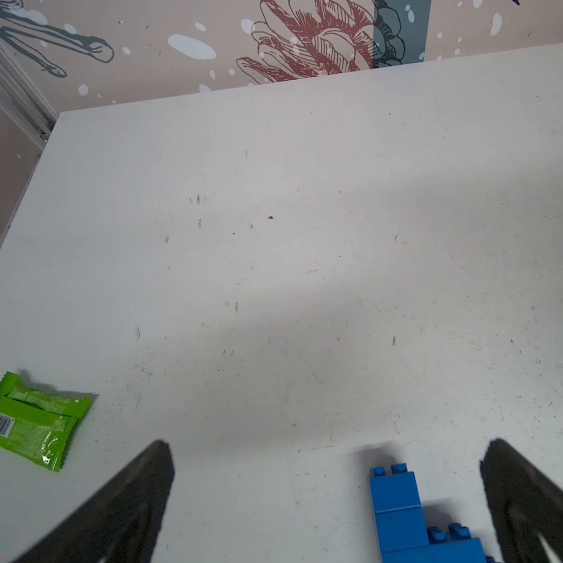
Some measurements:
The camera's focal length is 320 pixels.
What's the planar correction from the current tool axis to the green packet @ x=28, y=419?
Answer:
0.248 meters left; 0.132 meters down
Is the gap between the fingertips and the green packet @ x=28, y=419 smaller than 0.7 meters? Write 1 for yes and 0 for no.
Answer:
1
